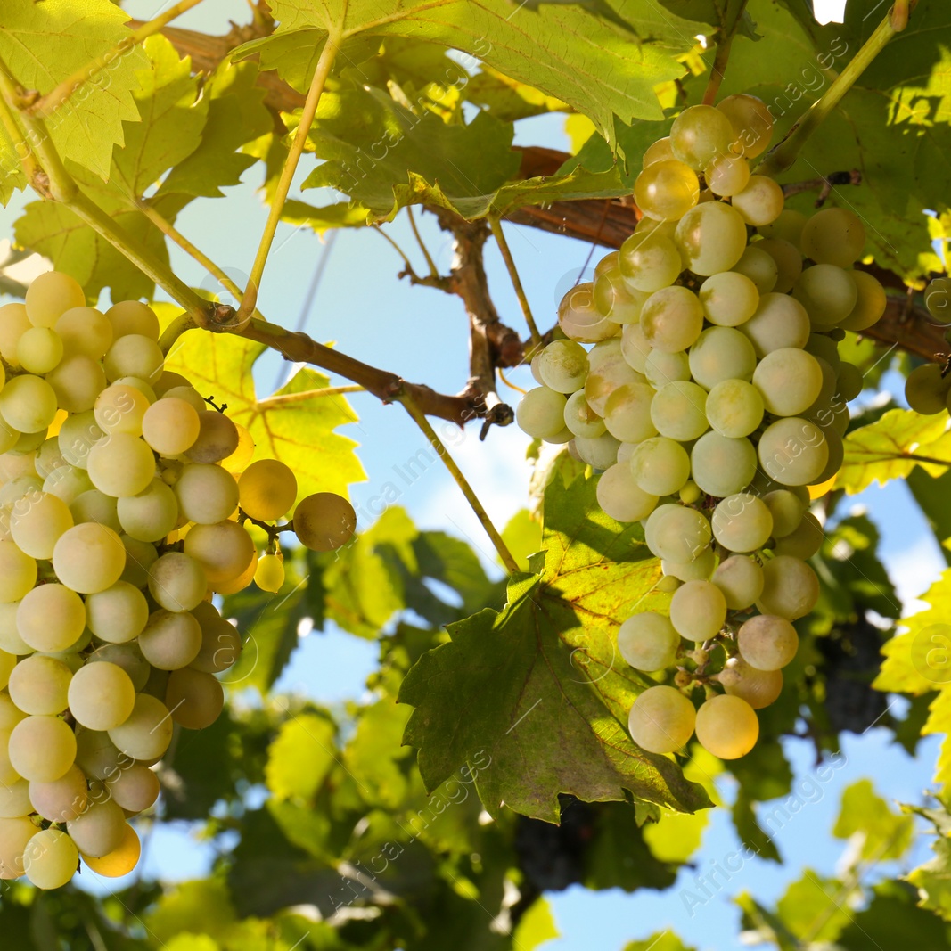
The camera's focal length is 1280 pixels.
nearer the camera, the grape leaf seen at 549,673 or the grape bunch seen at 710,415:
The grape bunch
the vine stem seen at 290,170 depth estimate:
13.9 inches
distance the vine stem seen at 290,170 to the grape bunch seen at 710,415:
5.2 inches
